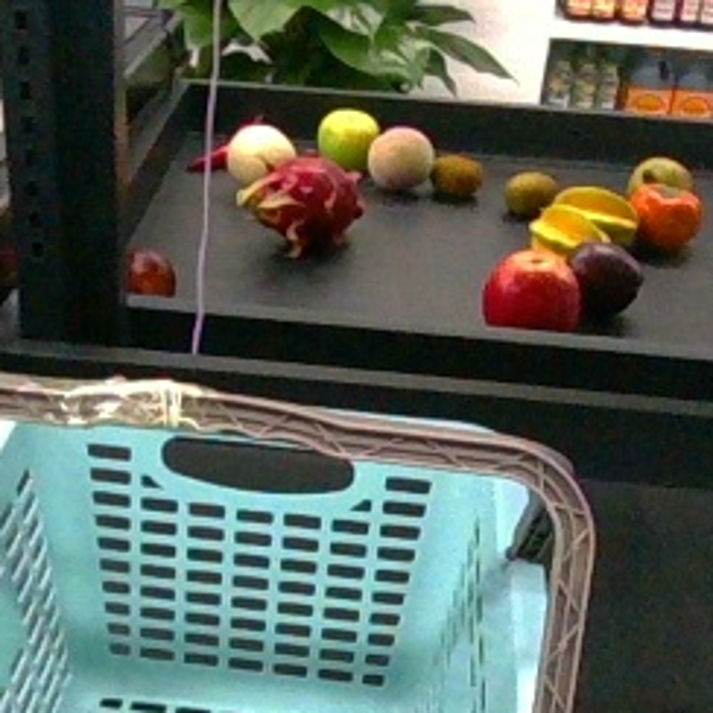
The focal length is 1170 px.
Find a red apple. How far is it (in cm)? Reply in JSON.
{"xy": [533, 293], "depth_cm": 115.5}
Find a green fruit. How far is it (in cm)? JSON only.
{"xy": [527, 191], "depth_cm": 146.1}
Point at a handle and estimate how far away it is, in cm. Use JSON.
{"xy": [170, 404], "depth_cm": 41.2}
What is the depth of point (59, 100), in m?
0.868
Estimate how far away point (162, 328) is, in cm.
103.9
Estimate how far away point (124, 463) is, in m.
0.666
